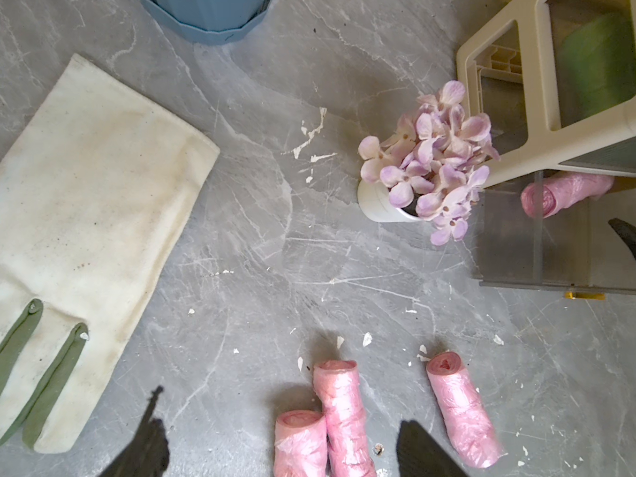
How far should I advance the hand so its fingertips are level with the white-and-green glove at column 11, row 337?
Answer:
Approximately 11cm.
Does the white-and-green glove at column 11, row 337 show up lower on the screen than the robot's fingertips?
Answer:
No.
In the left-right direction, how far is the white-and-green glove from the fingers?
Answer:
18cm to the left.
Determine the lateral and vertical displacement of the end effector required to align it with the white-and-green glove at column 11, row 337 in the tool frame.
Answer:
18cm to the left, then 6cm down.
